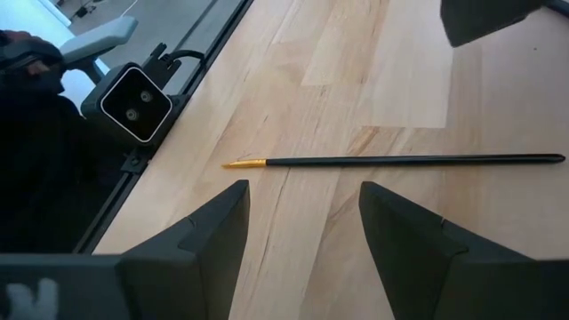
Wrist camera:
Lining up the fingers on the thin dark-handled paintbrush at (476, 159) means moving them 7.5 cm to the right and 1.3 cm up.
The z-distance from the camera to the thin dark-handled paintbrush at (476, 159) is 12.5 cm.
